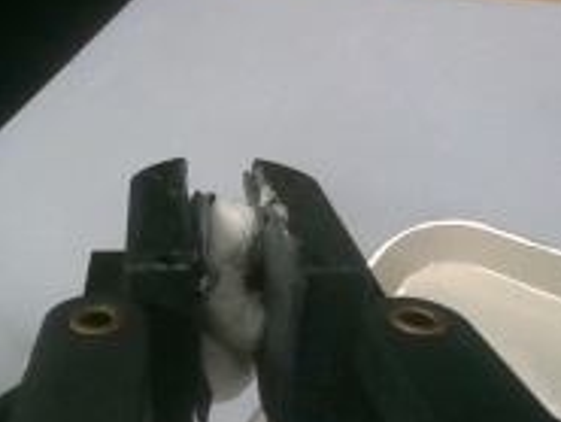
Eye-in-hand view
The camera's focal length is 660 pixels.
the tray at (559, 274) distance from viewpoint - 246 mm
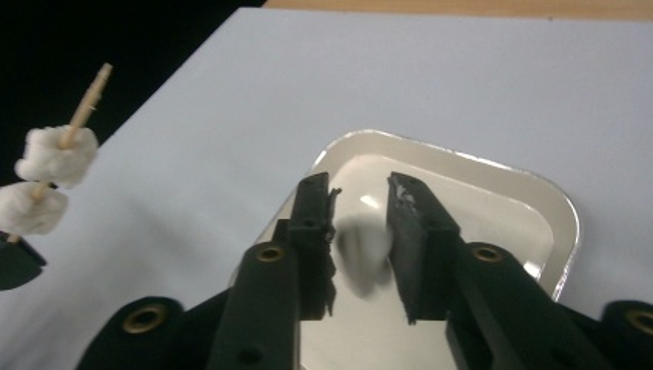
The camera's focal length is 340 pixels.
the point at (68, 168) distance from viewpoint - 116 mm
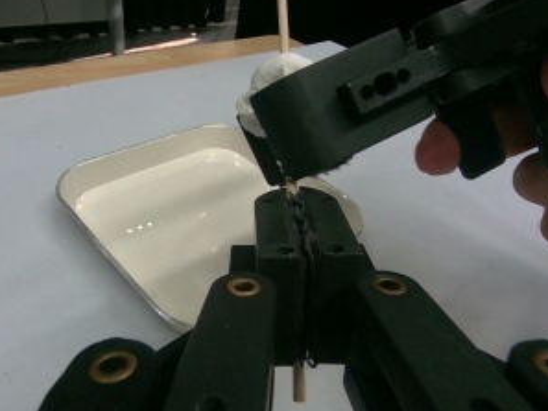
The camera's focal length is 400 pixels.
the shallow white tray at (141, 211) distance from viewpoint - 247 mm
